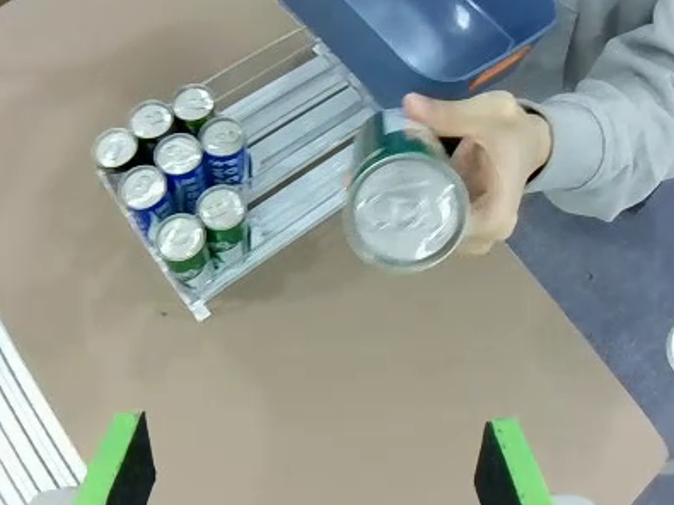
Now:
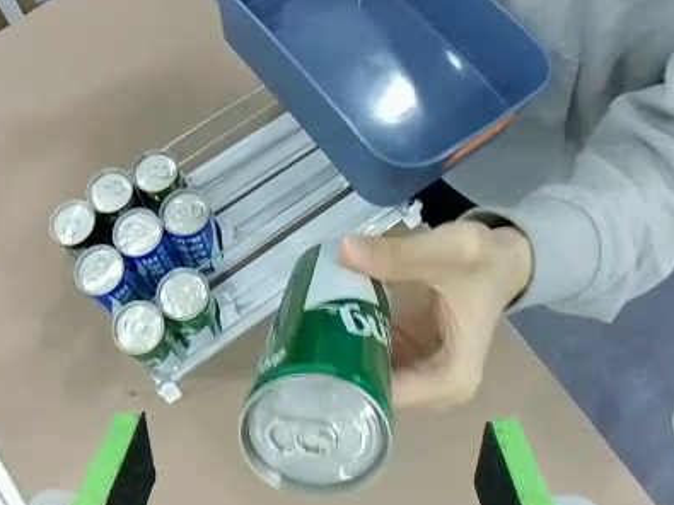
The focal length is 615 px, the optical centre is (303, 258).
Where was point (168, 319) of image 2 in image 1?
[207, 230]
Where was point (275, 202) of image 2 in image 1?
[297, 140]
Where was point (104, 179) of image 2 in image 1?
[145, 110]
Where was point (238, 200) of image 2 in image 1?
[262, 138]
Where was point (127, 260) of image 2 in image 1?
[168, 178]
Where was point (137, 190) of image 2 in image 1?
[177, 119]
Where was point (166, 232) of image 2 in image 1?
[205, 154]
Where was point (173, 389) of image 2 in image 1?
[202, 308]
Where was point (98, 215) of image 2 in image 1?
[139, 141]
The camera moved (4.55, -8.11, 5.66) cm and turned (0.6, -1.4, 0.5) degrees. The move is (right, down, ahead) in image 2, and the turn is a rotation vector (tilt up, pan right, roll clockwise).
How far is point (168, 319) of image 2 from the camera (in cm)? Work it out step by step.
Same point in image 1: (207, 230)
Lens distortion: small
With the camera's turn undone = (207, 230) rotated by (-0.6, 1.4, -0.5) degrees = (222, 237)
Parallax in y = 237 - 319 = -82 px
Pixels from centre = 237 - 258 = -21 px
Depth = (focal length · move down - pixels from centre · move ahead) / parallax = (615 · (-8.11) - (-21) · 5.66) / (-82) = (-4987.65 - (-118.86)) / (-82) = -4868.79 / (-82) = 59.4 cm
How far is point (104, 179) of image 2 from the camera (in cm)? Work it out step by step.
Same point in image 1: (145, 110)
Lens distortion: too large to triangulate
Depth ≈ 64.7 cm
